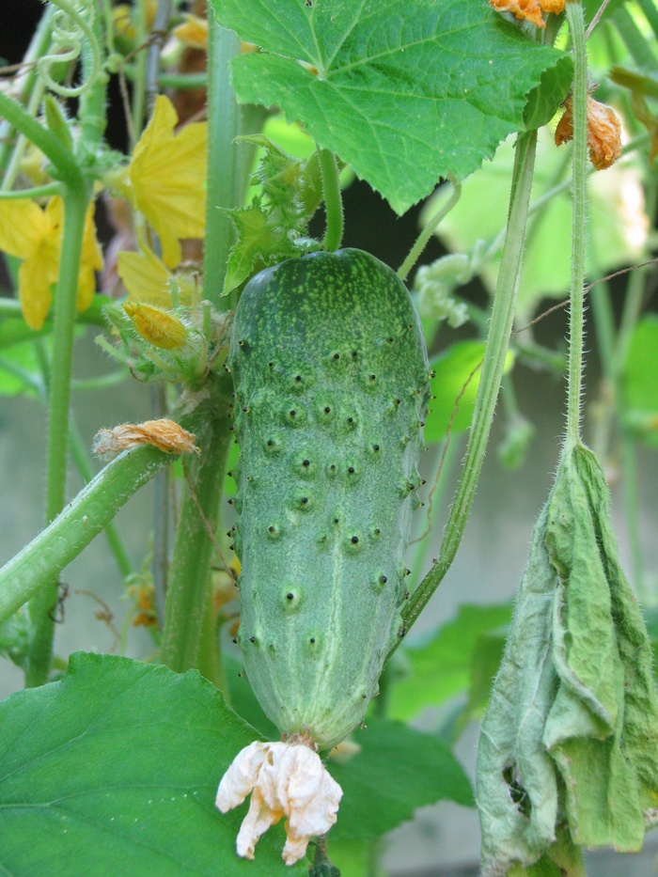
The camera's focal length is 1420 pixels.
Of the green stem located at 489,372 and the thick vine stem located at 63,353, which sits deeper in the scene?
The thick vine stem
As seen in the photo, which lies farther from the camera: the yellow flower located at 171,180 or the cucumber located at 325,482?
The yellow flower
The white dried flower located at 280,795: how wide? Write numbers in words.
Two centimetres
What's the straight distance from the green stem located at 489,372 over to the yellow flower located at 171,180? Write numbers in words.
Eleven centimetres
